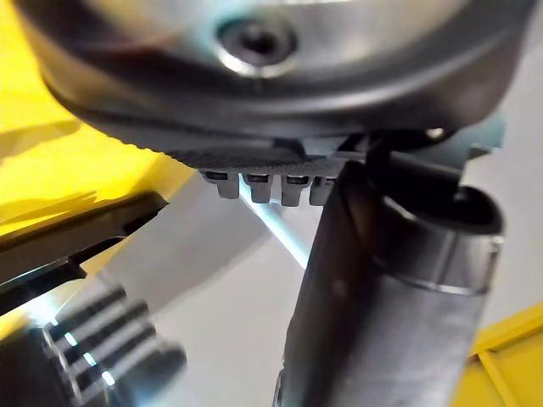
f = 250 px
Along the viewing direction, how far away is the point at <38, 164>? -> 7.1 inches
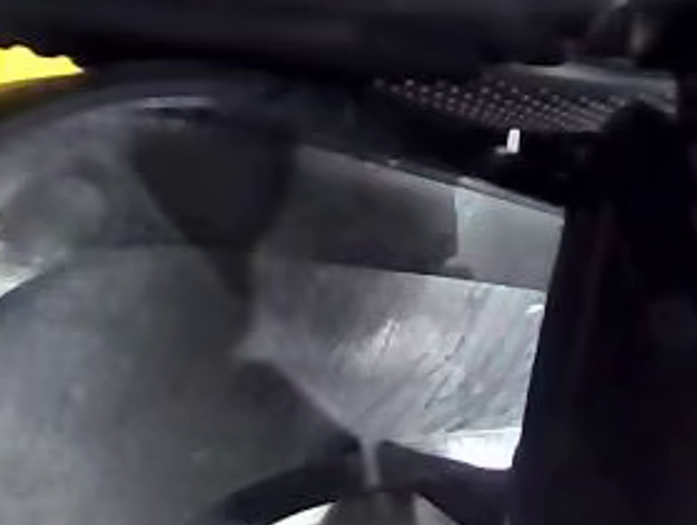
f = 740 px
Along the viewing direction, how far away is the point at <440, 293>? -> 3.8 inches
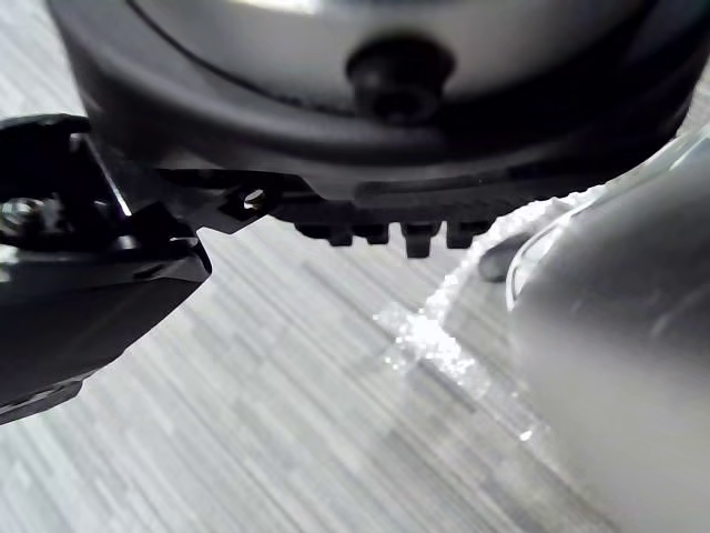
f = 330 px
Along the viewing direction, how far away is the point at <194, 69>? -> 1.8 inches
